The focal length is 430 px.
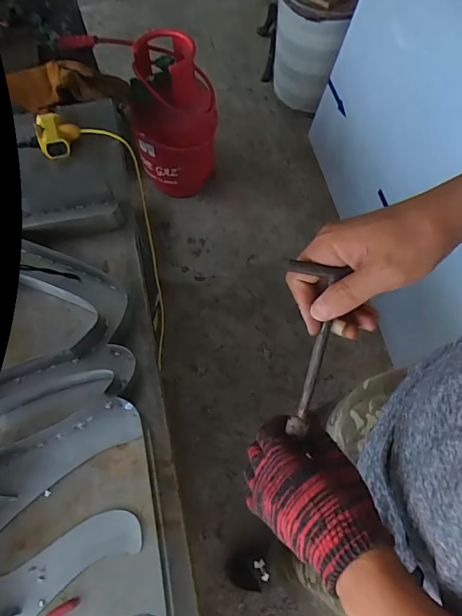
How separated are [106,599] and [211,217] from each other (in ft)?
4.78

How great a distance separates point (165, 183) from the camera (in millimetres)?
1700

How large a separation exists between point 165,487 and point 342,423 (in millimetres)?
276

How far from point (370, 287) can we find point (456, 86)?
170.7 cm

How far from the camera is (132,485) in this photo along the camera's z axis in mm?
626

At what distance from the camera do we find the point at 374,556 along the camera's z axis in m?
0.32

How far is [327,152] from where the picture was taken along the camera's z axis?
5.829ft

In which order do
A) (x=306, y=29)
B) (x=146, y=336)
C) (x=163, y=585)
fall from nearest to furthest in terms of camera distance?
1. (x=163, y=585)
2. (x=146, y=336)
3. (x=306, y=29)

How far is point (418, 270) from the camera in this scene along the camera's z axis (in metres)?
0.30

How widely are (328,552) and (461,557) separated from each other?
3.73 inches

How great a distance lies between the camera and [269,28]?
215.4 cm

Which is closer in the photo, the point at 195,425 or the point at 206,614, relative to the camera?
the point at 206,614

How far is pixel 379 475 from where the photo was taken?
1.483ft

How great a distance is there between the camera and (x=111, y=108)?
986 mm

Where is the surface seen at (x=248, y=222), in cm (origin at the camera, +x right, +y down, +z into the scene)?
(7.1, -34.6, 172.7)

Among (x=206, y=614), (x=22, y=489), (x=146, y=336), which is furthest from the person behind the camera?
(x=206, y=614)

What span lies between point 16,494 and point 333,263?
0.57 metres

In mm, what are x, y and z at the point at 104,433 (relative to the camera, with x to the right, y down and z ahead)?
(-194, 192, 656)

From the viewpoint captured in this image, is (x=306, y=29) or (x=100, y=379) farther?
(x=306, y=29)

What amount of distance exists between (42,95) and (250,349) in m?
1.01

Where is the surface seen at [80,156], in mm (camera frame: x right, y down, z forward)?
(-317, -319, 904)

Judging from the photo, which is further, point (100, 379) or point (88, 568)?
point (100, 379)

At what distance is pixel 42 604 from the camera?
0.56 meters
